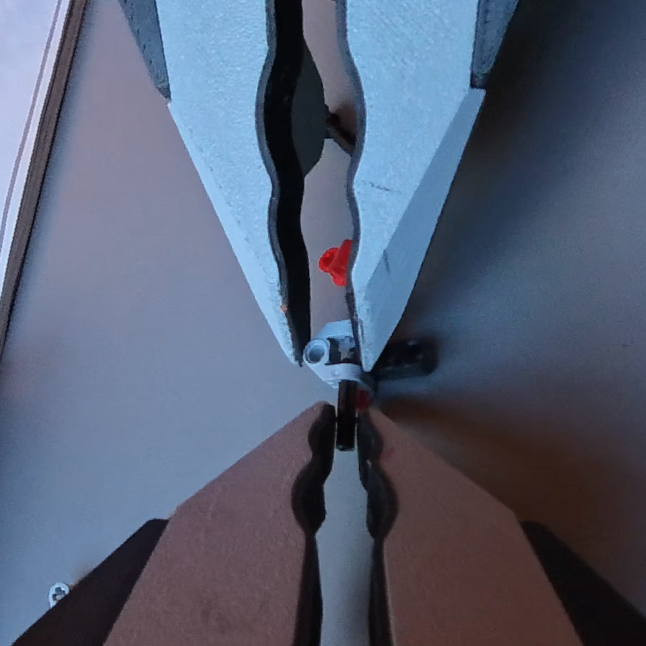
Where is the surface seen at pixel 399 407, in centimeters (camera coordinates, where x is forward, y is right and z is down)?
(15.4, 2.1, 2.4)

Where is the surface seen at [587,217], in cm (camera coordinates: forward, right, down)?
(15.9, 7.0, -2.5)

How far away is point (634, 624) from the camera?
6.7cm

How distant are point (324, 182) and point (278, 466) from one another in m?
0.114

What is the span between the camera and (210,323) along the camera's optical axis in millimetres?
190

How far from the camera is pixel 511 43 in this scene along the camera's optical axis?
7.61 inches

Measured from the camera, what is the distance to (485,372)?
150 mm

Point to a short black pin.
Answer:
(346, 421)

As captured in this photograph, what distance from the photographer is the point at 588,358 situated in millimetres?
142

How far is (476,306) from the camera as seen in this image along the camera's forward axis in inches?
6.26

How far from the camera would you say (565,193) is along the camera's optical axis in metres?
0.165

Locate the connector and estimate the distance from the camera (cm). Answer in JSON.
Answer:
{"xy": [334, 358], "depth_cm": 15.0}

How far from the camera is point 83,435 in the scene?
189mm

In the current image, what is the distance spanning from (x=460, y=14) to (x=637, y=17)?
92 millimetres

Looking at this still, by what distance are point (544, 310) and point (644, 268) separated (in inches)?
0.98
